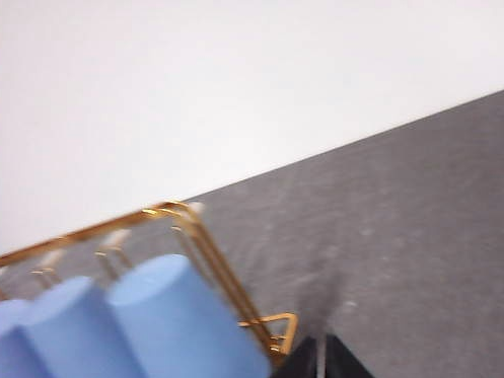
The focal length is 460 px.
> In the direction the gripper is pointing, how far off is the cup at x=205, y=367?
6.0 inches
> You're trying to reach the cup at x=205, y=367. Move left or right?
left
